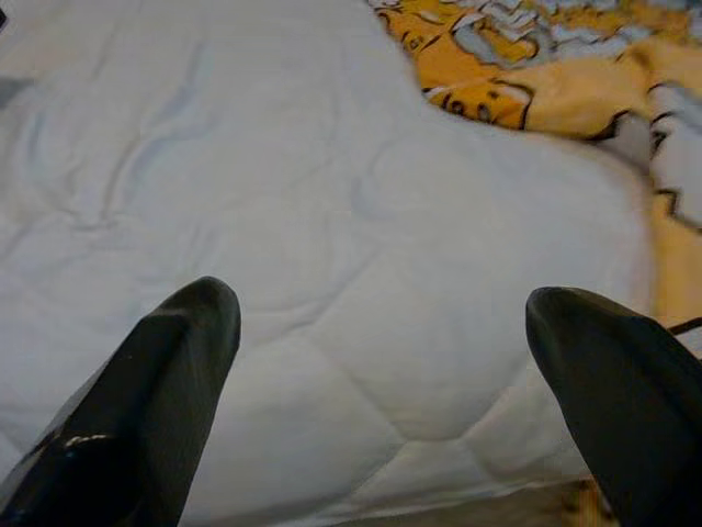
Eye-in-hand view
In this photo, of the spot at (x=159, y=83) and the spot at (x=228, y=366), the one closer to the camera is the spot at (x=228, y=366).
In this photo, of the spot at (x=584, y=277) and the spot at (x=647, y=26), the one closer to the camera is the spot at (x=584, y=277).
In this photo, of the spot at (x=406, y=381) and the spot at (x=225, y=321), the one closer to the camera is the spot at (x=225, y=321).
In camera coordinates, the spot at (x=296, y=369) has a depth of 25.1 cm.
The estimated distance from the spot at (x=296, y=369) to the spot at (x=225, y=321) is 16.4 cm.
The distance from the spot at (x=228, y=366) to the spot at (x=406, y=381) is 17.8 cm.
